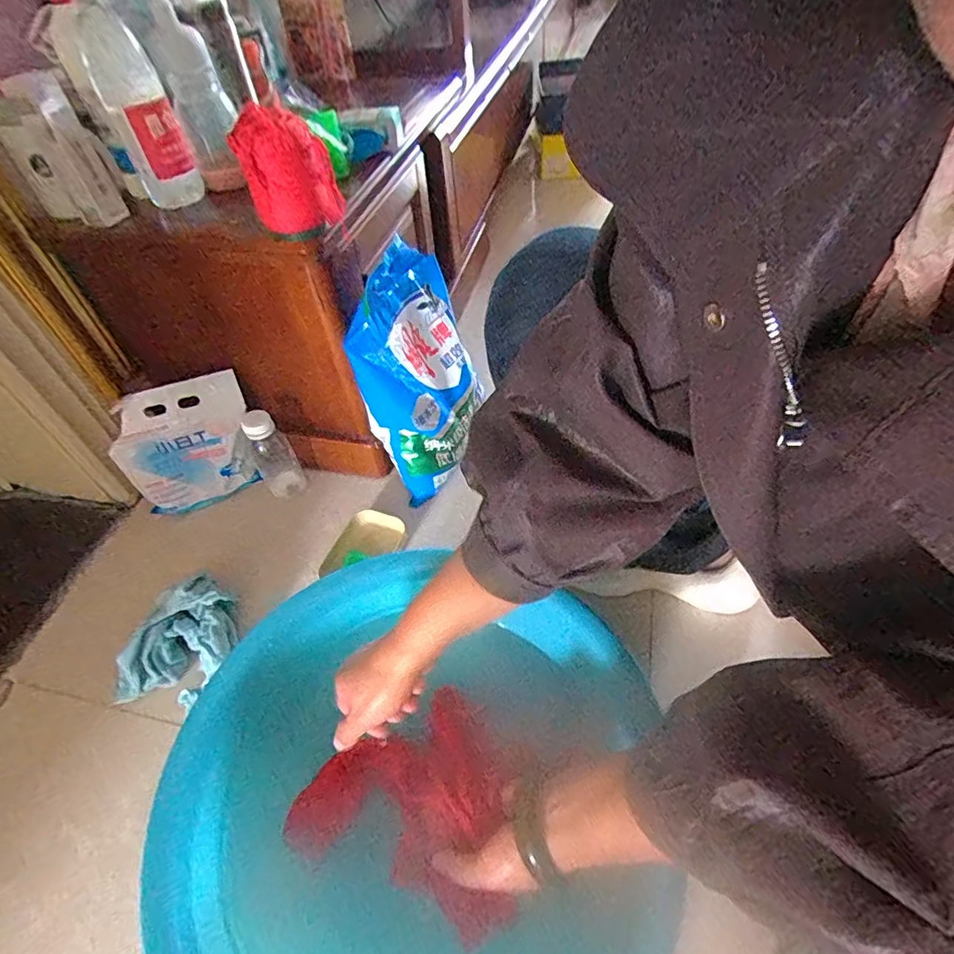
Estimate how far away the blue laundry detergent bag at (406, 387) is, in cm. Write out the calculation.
Opposite edges: (395, 235), (418, 506)
Real span ≈ 38.7 cm
Apparent span = √((418 − 395)² + (506 − 235)²) = 272 px
Focal length ≈ 530 px
Distance = focal length × real span / apparent span = 530 × 38.7 / 272 = 75.4 cm
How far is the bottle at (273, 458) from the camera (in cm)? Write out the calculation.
Opposite edges: (250, 410), (292, 494)
Real span ≈ 14.0 cm
Apparent span = √((292 − 250)² + (494 − 410)²) = 94 px
Distance = focal length × real span / apparent span = 530 × 14.0 / 94 = 78.9 cm
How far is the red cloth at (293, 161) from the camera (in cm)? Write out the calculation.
Opposite edges: (251, 101), (306, 233)
Real span ≈ 14.5 cm
Apparent span = √((306 − 251)² + (233 − 101)²) = 143 px
Distance = focal length × real span / apparent span = 530 × 14.5 / 143 = 53.7 cm
